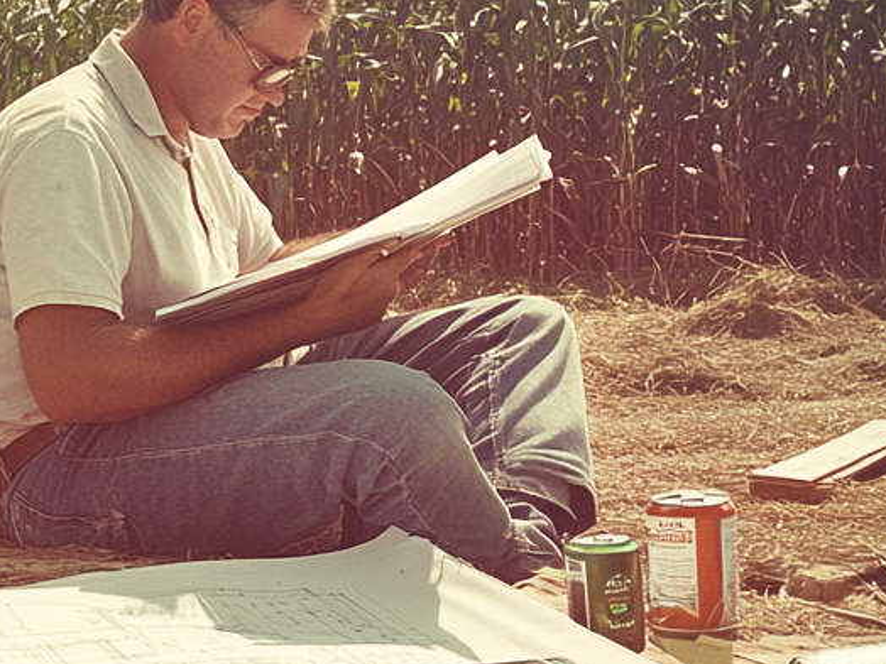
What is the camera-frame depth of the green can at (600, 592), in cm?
207.6
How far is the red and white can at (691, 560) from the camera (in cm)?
213.5
